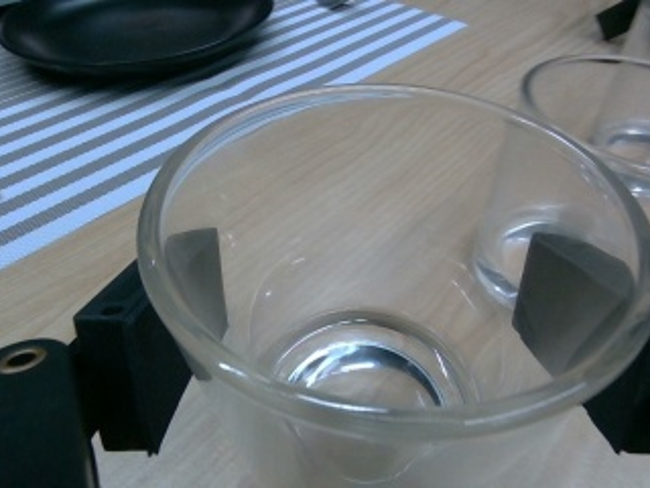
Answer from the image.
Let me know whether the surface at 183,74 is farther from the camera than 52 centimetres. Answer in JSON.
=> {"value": false}
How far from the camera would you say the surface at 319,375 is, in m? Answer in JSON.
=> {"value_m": 0.151}
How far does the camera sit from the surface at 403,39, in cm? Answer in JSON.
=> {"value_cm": 37.0}
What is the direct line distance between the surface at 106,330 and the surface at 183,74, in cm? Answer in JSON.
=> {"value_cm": 30.8}
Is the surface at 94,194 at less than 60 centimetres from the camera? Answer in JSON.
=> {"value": true}
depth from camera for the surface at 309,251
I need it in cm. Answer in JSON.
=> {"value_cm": 14.2}
